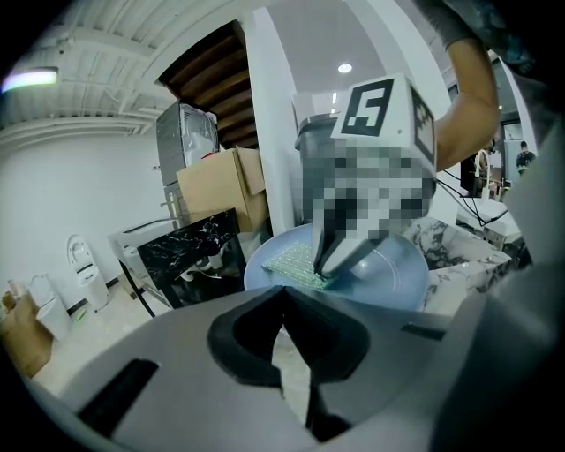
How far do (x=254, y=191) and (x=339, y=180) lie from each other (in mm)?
628

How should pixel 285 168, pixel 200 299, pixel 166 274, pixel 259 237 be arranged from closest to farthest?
pixel 166 274
pixel 200 299
pixel 285 168
pixel 259 237

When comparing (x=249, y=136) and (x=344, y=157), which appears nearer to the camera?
(x=344, y=157)

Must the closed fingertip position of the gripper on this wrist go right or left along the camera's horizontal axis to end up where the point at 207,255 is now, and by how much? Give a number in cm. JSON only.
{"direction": "left", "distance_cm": 32.7}

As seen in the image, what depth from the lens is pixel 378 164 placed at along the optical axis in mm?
89

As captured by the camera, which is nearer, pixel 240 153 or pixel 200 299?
pixel 240 153

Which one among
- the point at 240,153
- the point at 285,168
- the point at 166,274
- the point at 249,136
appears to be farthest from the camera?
the point at 249,136

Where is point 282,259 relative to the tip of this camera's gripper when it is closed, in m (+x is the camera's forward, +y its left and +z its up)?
(0.101, 0.008, -0.005)

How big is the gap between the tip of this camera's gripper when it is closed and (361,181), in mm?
115

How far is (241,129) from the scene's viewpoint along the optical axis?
201.1 cm

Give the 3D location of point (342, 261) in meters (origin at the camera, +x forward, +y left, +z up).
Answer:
(0.112, -0.054, -0.034)

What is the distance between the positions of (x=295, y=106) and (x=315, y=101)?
309 mm

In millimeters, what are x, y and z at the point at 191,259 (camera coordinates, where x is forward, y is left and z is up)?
(435, 342, -135)

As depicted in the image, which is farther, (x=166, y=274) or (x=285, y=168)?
(x=285, y=168)

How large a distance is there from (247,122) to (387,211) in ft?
8.368

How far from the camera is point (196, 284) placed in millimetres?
848

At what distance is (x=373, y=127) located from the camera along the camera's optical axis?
76 mm

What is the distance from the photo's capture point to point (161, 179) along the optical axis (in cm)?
119.7

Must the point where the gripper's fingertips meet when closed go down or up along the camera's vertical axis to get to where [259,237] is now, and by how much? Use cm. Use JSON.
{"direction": "down", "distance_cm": 6.6}

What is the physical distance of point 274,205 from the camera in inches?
34.22

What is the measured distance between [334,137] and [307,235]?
0.198 metres

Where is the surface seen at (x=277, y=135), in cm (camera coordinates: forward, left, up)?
(82.4, 3.2, 61.5)

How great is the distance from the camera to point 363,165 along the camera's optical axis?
0.103 m

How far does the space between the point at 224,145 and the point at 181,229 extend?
2602mm

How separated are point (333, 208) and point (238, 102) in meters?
2.307

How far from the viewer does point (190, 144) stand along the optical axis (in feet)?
3.423

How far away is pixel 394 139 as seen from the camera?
0.064 metres
